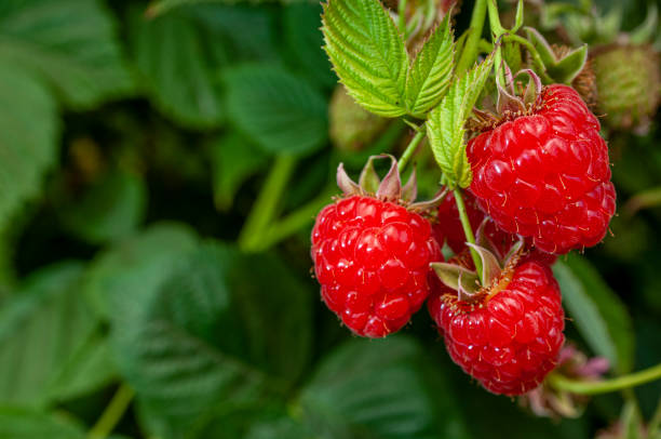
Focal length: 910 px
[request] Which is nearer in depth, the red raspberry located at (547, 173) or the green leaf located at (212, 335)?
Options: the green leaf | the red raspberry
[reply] the red raspberry
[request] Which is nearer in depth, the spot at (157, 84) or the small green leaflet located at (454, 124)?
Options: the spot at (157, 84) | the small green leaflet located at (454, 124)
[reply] the small green leaflet located at (454, 124)
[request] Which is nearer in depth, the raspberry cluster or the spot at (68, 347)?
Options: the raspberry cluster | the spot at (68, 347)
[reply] the raspberry cluster
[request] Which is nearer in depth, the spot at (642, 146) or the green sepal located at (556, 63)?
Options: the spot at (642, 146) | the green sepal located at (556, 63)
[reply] the green sepal located at (556, 63)
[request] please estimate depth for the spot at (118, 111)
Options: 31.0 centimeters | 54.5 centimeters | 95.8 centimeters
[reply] 31.0 centimeters
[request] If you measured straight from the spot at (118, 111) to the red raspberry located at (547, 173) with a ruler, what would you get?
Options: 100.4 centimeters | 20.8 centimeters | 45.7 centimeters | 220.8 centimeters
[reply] 20.8 centimeters
